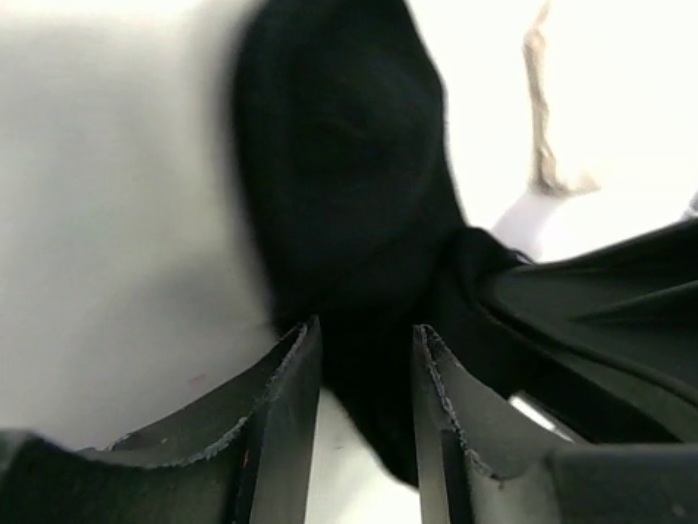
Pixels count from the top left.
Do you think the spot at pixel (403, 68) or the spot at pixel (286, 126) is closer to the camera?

spot at pixel (286, 126)

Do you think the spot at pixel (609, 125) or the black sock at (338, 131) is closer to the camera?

black sock at (338, 131)

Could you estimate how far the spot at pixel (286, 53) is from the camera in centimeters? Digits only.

13

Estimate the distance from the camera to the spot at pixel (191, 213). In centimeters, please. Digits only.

13

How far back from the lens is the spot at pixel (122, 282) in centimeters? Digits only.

12

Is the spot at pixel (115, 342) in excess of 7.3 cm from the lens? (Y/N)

Y.

